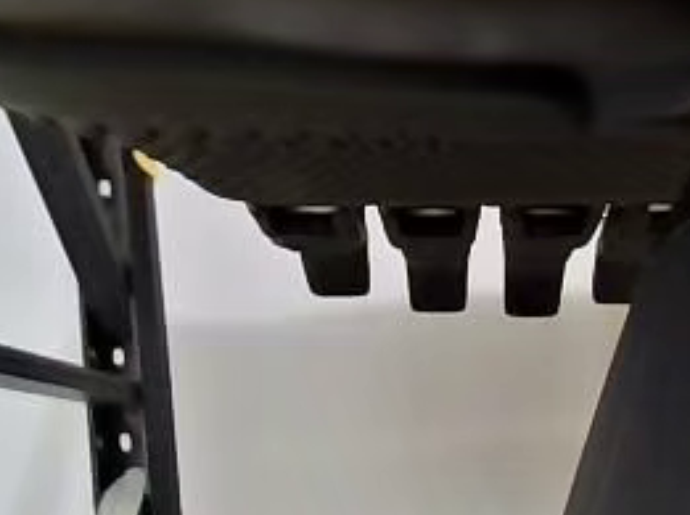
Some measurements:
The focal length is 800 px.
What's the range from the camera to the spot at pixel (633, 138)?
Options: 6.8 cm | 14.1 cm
6.8 cm

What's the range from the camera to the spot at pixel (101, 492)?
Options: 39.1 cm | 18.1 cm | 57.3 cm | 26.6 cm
57.3 cm

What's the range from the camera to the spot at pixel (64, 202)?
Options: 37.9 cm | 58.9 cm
58.9 cm

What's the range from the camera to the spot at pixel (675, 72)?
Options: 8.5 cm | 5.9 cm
5.9 cm

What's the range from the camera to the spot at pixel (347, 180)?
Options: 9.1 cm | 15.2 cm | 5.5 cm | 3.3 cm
9.1 cm

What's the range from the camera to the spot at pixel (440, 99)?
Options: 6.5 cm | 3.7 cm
6.5 cm

